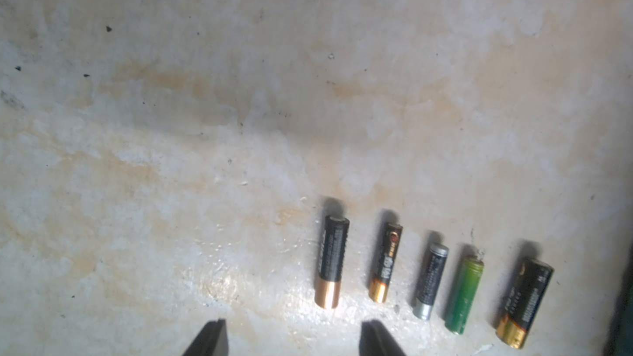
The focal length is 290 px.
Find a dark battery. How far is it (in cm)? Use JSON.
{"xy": [534, 275], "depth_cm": 16.4}
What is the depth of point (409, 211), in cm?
17.0
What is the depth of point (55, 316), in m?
0.18
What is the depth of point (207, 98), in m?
0.16
